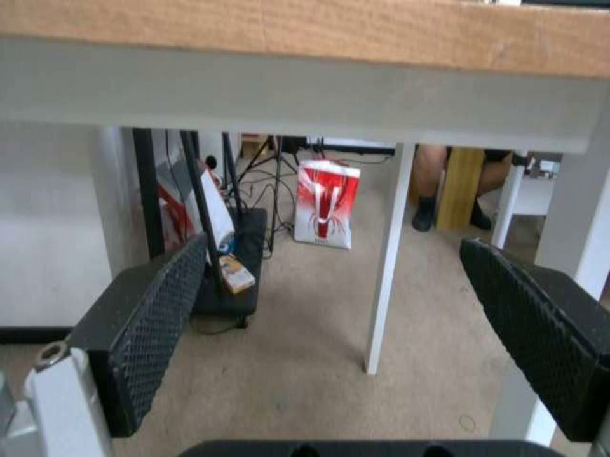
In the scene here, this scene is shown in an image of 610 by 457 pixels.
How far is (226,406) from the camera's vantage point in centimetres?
86.9

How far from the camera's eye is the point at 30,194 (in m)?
0.828

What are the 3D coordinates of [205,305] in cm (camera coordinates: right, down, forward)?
(-35.2, 19.7, 105.6)

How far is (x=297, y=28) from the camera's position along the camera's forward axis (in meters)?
0.130

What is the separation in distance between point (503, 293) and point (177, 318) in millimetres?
100

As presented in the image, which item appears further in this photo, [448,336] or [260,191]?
[260,191]

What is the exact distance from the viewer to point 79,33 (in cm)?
12.8

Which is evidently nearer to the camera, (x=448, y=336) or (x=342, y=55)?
(x=342, y=55)

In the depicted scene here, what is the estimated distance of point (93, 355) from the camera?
0.061m

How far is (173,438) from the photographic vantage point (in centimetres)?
78.8

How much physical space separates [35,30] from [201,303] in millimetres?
995

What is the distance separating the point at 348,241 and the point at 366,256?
0.339 feet

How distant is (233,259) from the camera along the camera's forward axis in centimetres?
123.4

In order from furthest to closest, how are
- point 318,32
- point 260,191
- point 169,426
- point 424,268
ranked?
point 260,191 > point 424,268 > point 169,426 > point 318,32

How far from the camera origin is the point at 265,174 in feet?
7.388

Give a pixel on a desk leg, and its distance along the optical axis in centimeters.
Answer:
(388, 254), 81.0 centimeters

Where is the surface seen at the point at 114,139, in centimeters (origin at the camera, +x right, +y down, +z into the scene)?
(-58.9, -20.6, 92.6)

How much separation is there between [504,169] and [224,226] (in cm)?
155.9
